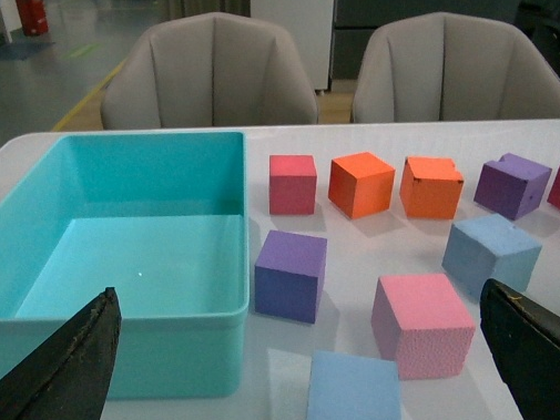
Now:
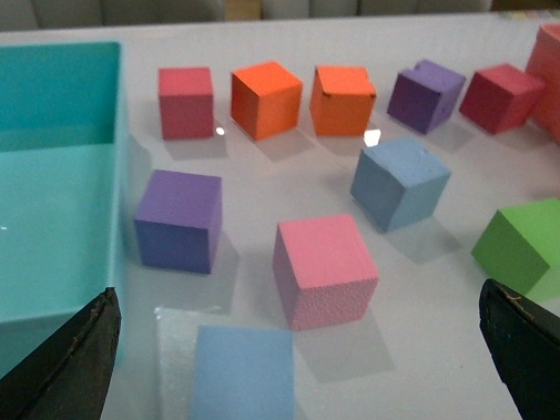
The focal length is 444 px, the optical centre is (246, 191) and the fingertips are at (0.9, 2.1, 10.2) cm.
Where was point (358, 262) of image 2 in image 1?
[455, 312]
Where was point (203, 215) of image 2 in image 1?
[313, 266]
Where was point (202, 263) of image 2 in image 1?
[309, 310]
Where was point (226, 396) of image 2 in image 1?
[340, 406]
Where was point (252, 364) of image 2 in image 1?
[362, 384]
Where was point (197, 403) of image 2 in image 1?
[315, 409]
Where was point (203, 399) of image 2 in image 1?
[319, 407]
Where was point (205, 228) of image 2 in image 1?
[315, 277]
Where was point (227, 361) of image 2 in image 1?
[339, 379]
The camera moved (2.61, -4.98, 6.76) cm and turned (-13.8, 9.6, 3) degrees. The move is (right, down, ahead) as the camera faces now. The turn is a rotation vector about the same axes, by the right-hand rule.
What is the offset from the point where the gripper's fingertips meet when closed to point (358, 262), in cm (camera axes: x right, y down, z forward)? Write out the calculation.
In image 1: (455, 312)
Lens distortion: small
Without the rotation = (455, 312) rotated by (13.8, -9.6, -3) degrees = (368, 190)
Shift in y = 190 - 262 = -72 px
Pixels from centre = 190 - 191 = -1 px
Depth = (focal length * move down - pixels from centre * move ahead) / shift = (444 * (-4.98) - (-1) * 6.76) / (-72) = (-2211.12 - (-6.76)) / (-72) = -2204.36 / (-72) = 30.6 cm
Right of the camera = (x - centre x) * depth / focal length = (358 - 246) * 30.6 / 444 = 7.7 cm
Down from the camera = (y - centre y) * depth / focal length = (262 - 191) * 30.6 / 444 = 4.9 cm
From the fingertips = (right, down, depth) - fingertips = (7.7, 4.9, 30.6) - (0.9, 2.1, 10.2) = (6.8, 2.8, 20.4) cm
Would closing now pinch that exact spot? no
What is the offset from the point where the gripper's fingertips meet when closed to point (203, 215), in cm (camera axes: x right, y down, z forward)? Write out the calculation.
In image 1: (313, 266)
Lens distortion: small
Without the rotation = (313, 266) rotated by (13.8, -9.6, -3) degrees = (238, 156)
Shift in y = 156 - 215 = -59 px
Pixels from centre = 156 - 191 = -35 px
Depth = (focal length * move down - pixels from centre * move ahead) / shift = (444 * (-4.98) - (-35) * 6.76) / (-59) = (-2211.12 - (-236.6)) / (-59) = -1974.52 / (-59) = 33.5 cm
Right of the camera = (x - centre x) * depth / focal length = (203 - 246) * 33.5 / 444 = -3.2 cm
Down from the camera = (y - centre y) * depth / focal length = (215 - 191) * 33.5 / 444 = 1.8 cm
From the fingertips = (right, down, depth) - fingertips = (-3.2, 1.8, 33.5) - (0.9, 2.1, 10.2) = (-4.1, -0.3, 23.3) cm
Would closing now pinch that exact spot? no
